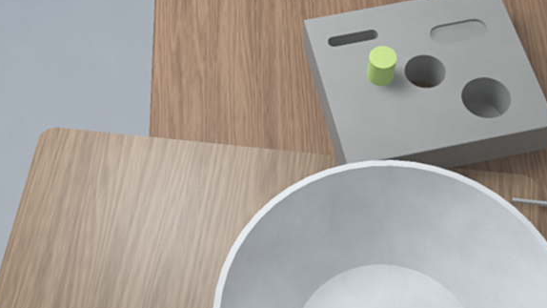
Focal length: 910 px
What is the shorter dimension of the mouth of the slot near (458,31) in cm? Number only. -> 2.0
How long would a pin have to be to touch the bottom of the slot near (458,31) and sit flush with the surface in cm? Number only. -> 0.3
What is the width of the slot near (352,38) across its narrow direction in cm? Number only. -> 1.1
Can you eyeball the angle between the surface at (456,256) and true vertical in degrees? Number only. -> 41
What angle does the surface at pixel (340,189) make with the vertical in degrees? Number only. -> 31
